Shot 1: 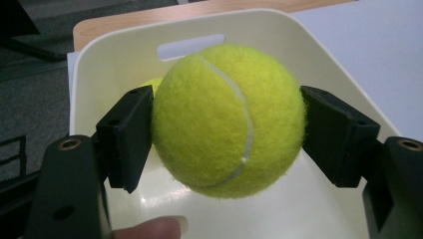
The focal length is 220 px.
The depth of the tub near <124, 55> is 19.7 centimeters.
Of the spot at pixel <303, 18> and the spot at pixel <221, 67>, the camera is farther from the spot at pixel <303, 18>.
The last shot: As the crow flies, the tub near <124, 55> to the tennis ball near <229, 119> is 16.9 centimeters.
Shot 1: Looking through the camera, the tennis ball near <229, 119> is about 6.4 centimeters away.
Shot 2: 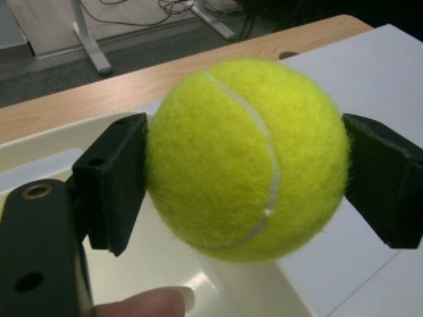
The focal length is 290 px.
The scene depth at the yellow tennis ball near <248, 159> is 6.1 centimeters.
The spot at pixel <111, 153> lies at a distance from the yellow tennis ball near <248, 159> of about 3.9 centimeters.
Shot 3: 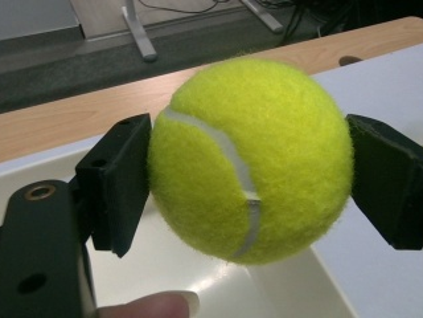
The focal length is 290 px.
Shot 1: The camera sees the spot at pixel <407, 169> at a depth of 6.1 centimeters.
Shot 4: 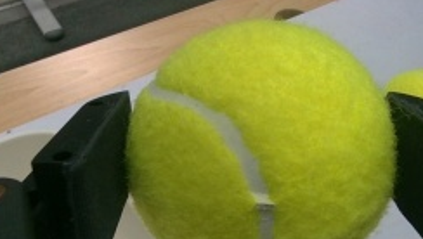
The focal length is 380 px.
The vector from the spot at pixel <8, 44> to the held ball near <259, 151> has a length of 160.2 centimeters.
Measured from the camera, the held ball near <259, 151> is 6.2 centimeters away.
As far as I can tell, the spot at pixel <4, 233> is 6.2 centimeters from the camera.
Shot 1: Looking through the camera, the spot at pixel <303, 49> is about 20.4 centimeters away.
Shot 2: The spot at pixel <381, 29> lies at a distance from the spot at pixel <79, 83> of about 131.3 centimeters.
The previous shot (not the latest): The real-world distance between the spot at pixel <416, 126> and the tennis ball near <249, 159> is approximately 38.8 centimeters.
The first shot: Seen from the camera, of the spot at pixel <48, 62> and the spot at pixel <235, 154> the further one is the spot at pixel <48, 62>.
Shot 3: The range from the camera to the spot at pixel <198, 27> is 171.3 centimeters.
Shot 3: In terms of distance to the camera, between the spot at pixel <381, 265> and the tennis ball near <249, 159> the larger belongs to the spot at pixel <381, 265>.
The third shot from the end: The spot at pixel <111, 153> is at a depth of 7.9 centimeters.
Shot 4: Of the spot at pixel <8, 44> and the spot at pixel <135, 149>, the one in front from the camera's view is the spot at pixel <135, 149>.
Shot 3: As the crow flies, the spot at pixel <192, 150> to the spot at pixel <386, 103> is 39.9 centimeters.
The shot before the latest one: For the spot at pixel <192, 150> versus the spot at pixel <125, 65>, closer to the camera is the spot at pixel <192, 150>.
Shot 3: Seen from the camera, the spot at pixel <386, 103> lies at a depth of 37.4 centimeters.
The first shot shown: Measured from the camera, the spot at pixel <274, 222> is 19.9 centimeters away.
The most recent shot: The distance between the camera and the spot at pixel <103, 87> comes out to 39.7 centimeters.
